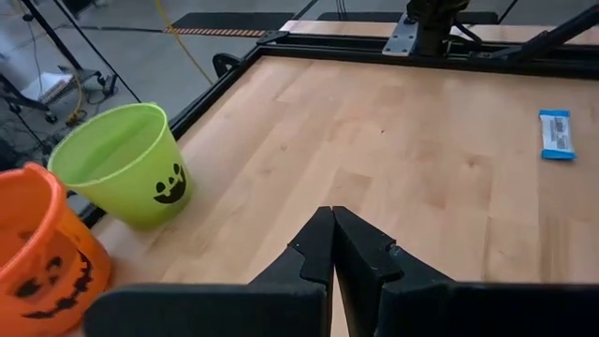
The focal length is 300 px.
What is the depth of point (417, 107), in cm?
49.0
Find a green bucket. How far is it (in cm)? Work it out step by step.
Position in the image: (115, 160)
Endpoints: (87, 121), (178, 212)
Size in pixels = sqrt((178 - 87)^2 + (212 - 121)^2) = 129 px
Real size ≈ 17.2 cm
Depth = focal length * real size / size in pixels = 300 * 17.2 / 129 = 40.0 cm
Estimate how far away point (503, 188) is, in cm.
36.1
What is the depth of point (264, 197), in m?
0.417
